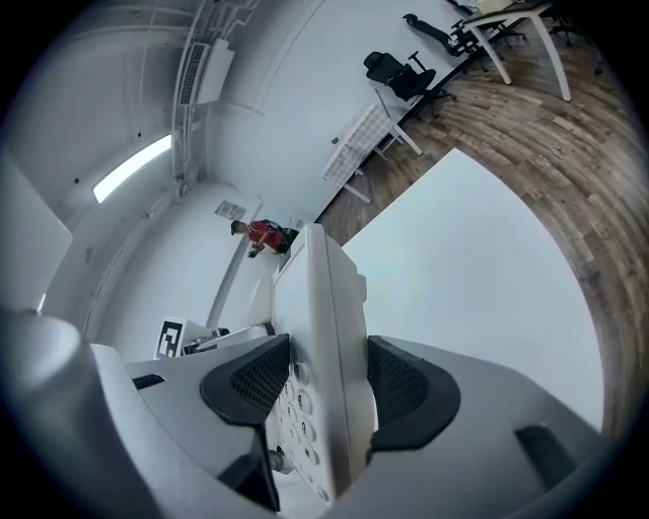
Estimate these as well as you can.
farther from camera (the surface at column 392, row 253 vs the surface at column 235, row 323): the surface at column 235, row 323
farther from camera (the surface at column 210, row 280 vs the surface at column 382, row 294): the surface at column 210, row 280
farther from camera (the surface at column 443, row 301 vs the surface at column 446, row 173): the surface at column 446, row 173
